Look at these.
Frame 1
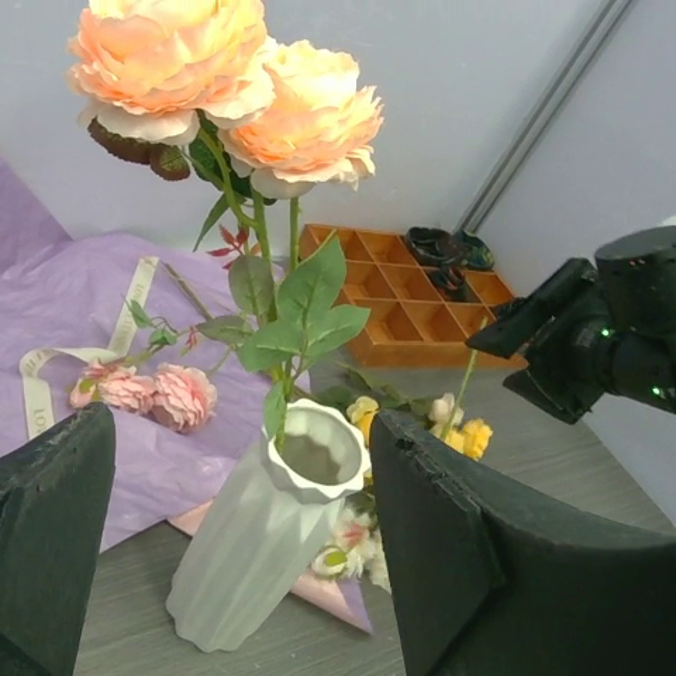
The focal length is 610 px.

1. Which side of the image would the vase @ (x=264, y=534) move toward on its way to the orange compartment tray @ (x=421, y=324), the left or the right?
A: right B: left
A: right
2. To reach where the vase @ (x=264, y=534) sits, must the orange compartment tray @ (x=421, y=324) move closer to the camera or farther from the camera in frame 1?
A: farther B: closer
B: closer
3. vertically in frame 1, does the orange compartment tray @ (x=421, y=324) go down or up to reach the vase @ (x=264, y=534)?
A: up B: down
B: down
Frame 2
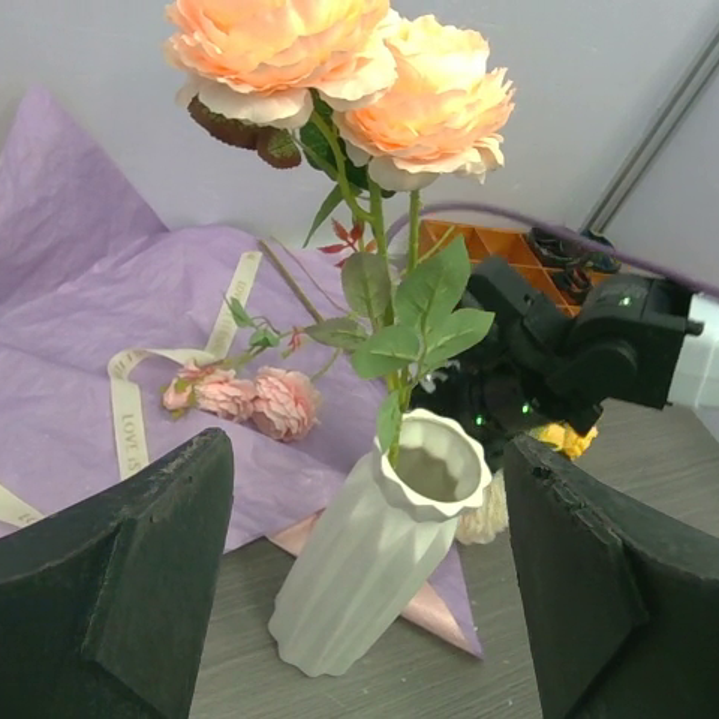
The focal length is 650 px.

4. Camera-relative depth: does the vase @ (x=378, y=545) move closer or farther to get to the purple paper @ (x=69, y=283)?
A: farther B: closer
A: farther
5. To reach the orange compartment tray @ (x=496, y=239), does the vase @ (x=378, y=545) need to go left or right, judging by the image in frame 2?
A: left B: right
B: right
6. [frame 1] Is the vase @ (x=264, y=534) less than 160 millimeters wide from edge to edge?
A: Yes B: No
A: Yes
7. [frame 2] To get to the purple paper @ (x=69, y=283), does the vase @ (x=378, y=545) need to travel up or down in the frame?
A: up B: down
A: up
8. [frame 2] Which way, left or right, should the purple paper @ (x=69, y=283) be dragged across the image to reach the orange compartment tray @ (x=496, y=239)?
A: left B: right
B: right
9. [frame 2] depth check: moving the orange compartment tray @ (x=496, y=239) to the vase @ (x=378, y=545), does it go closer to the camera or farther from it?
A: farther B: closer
B: closer
